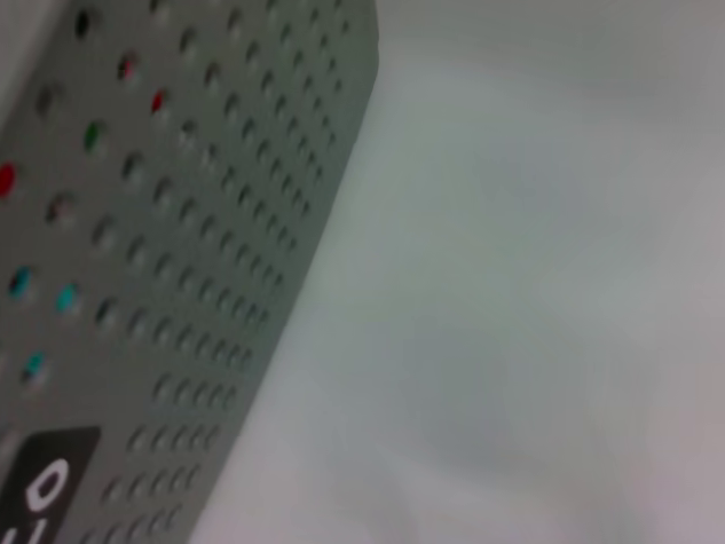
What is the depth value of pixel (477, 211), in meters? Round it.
The camera is 0.21 m from pixel (477, 211).
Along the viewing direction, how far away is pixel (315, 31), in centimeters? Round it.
It's roughly 15 cm from the lens.
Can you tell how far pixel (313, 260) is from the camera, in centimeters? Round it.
It's 22 cm away.
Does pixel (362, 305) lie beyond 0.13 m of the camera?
yes
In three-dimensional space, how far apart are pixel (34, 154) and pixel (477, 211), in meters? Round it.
Around 0.15 m.
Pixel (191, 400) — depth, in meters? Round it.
Its depth is about 0.15 m.
